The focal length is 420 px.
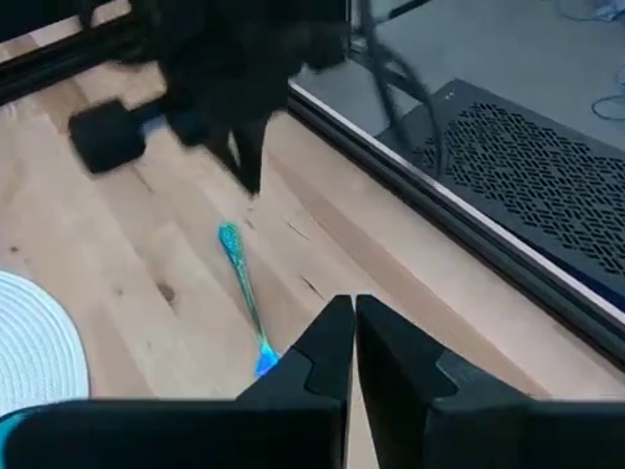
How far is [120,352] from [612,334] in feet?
1.217

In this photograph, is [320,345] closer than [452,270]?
Yes

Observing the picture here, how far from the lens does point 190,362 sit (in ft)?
1.065

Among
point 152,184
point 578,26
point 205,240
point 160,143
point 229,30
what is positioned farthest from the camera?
point 578,26

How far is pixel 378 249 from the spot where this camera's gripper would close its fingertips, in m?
0.271

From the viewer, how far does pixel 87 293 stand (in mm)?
370

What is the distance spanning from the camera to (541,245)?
53.5cm

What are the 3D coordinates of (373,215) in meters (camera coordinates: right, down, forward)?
(0.057, -0.018, 0.399)

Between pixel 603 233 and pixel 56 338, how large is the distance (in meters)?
0.622

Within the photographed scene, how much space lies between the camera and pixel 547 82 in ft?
5.508

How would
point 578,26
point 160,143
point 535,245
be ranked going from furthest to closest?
point 578,26
point 535,245
point 160,143

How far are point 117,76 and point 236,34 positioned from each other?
1.453ft

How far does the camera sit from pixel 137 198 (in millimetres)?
436

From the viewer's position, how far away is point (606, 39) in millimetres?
1824

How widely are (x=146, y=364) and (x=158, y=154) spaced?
248mm

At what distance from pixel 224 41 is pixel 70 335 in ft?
0.876

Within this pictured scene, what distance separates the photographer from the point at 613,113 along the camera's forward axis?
5.003 ft

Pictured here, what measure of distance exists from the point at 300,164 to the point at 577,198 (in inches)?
15.73

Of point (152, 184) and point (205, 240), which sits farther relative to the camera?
point (152, 184)

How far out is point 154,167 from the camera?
0.464m

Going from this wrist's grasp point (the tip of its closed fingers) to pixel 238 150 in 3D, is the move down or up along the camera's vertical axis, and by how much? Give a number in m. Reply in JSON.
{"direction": "up", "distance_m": 0.078}

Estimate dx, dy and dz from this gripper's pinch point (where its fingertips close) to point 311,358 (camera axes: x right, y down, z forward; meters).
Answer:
(-0.010, 0.002, -0.040)

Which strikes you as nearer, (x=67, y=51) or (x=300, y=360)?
(x=300, y=360)

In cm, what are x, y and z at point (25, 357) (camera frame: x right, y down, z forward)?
(-23.0, 9.8, 33.3)

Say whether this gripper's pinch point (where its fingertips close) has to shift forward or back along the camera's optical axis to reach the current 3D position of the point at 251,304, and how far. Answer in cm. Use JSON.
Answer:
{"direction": "forward", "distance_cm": 24.0}

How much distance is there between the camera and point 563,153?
2.070 feet

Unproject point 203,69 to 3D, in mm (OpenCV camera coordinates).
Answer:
(-59, -90, 229)
